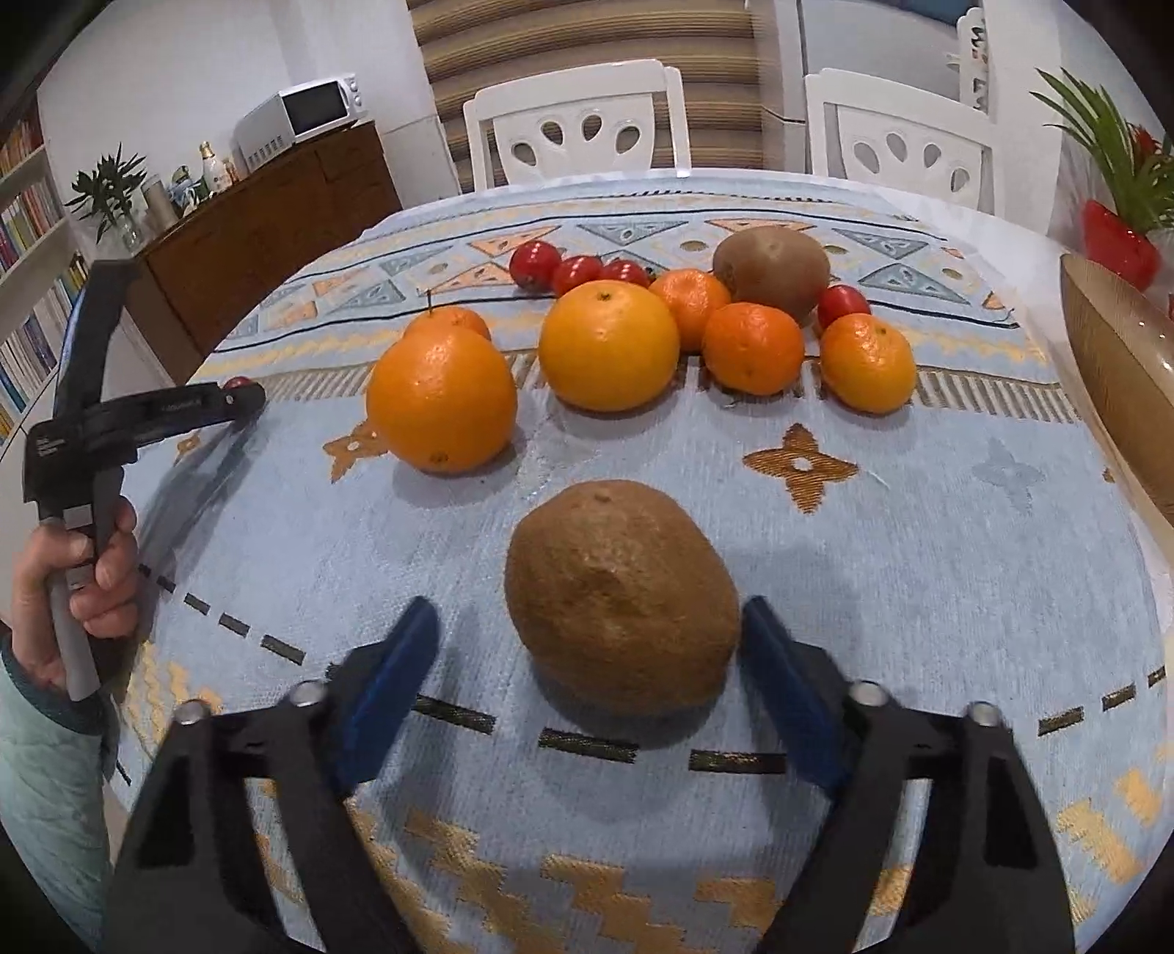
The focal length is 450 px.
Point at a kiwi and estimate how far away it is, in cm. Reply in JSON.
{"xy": [621, 601], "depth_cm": 8.6}
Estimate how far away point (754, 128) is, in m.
1.190
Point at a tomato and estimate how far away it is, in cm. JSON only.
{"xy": [536, 260], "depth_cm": 24.7}
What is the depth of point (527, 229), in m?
0.335
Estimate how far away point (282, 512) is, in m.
0.183
